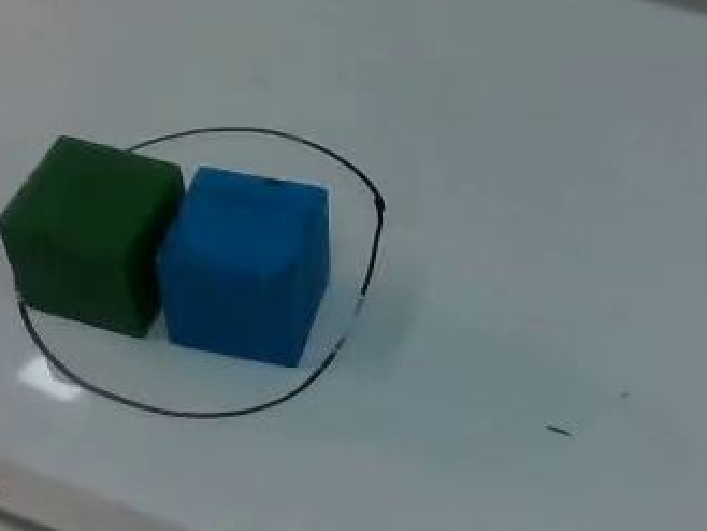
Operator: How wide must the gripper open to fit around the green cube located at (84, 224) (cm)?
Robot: ~5.6 centimetres
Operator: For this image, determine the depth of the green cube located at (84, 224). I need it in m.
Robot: ~0.468 metres
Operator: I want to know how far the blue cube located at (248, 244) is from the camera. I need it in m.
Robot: ~0.461 metres
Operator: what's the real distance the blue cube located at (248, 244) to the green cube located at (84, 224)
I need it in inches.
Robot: ~2.3 inches
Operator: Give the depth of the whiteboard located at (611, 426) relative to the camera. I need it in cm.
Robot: ~47.6 centimetres
